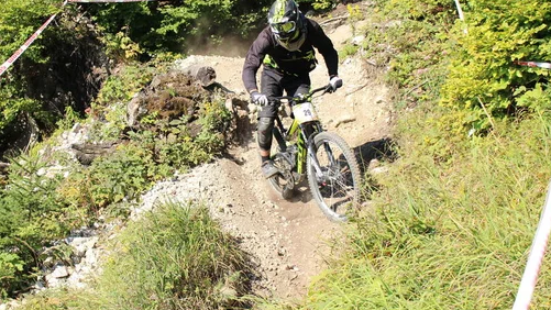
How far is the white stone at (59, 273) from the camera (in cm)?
498.8
